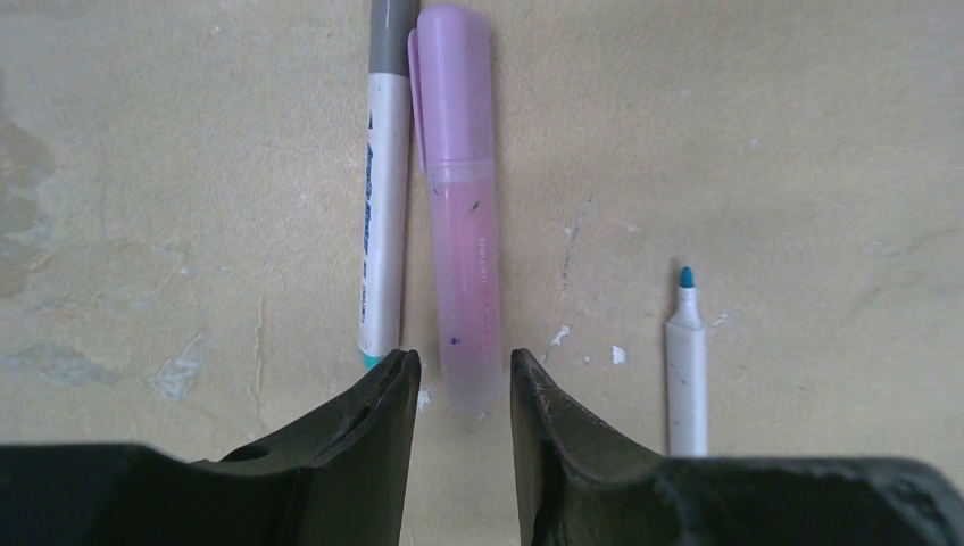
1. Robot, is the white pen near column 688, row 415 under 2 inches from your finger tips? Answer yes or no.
No
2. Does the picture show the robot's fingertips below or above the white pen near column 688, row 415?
Above
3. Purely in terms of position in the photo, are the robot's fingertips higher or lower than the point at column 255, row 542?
Higher
